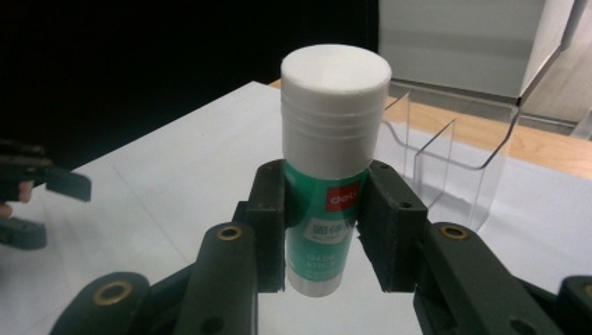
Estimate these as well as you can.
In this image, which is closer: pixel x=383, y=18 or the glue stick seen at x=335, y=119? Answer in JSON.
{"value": "glue stick seen at x=335, y=119"}

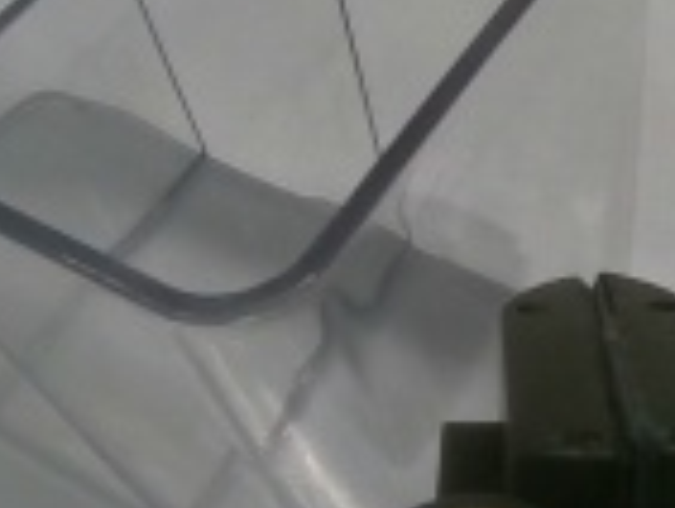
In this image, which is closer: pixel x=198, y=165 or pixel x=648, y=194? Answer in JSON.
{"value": "pixel x=648, y=194"}

